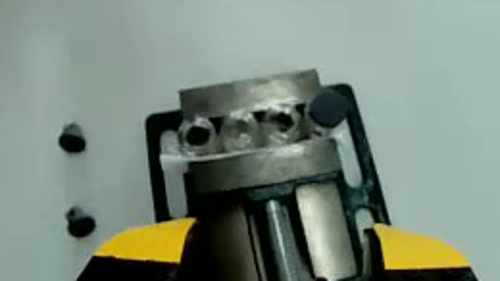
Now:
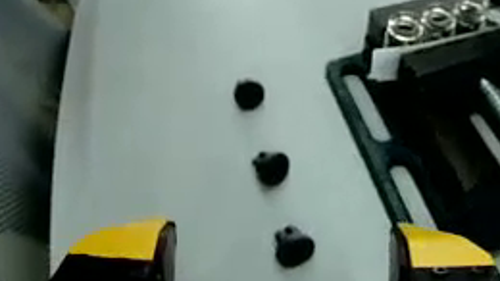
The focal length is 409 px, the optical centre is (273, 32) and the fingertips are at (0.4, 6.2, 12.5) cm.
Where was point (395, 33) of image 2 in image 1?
[186, 138]
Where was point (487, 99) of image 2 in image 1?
[268, 224]
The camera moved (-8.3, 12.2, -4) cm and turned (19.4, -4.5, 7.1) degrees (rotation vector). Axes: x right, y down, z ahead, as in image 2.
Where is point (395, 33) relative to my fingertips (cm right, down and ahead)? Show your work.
In image 1: (186, 138)
Lens distortion: small
With the camera's turn undone = (186, 138) rotated by (-19.4, 4.5, -7.1) degrees = (233, 314)
Shift in y = 314 - 33 = 281 px
Pixels from centre = 314 - 32 = 282 px
Depth = (focal length × move down - pixels from centre × move ahead) / shift = (409 × 12.2 - 282 × (-4)) / 281 = (4989.8 - (-1128)) / 281 = 6117.8 / 281 = 21.8 cm
Right of the camera ≈ 6.7 cm
Down from the camera ≈ 0.1 cm
Offset = (right, down, depth) - fingertips = (6.7, 0.1, 21.8) - (0.4, 6.2, 12.5) = (6.3, -6.1, 9.3) cm
Between the fingers? no
